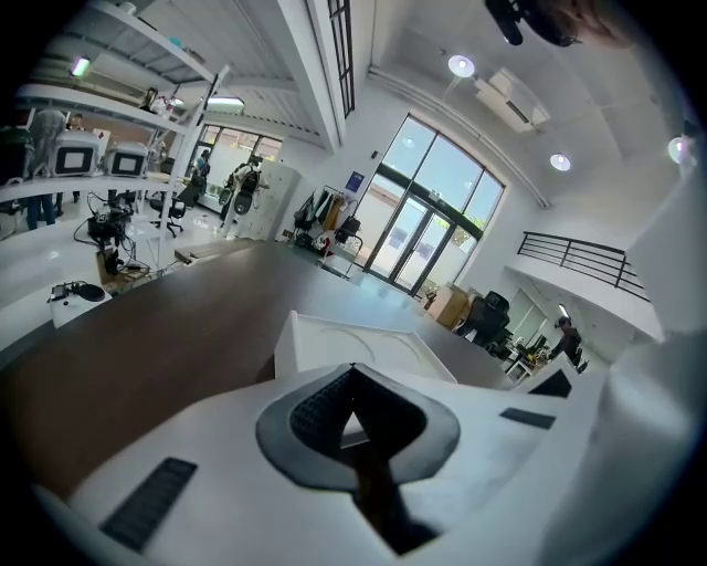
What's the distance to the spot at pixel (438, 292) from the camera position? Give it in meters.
That's 4.166 m.

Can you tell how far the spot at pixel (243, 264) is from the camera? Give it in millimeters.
It's roughly 380 mm from the lens.

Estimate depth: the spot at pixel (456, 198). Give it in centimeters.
393.9 cm from the camera.

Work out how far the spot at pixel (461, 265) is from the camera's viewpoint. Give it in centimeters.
It's about 451.0 cm away.

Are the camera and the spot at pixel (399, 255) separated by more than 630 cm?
no

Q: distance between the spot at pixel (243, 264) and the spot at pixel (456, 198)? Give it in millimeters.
They're about 5273 mm apart.

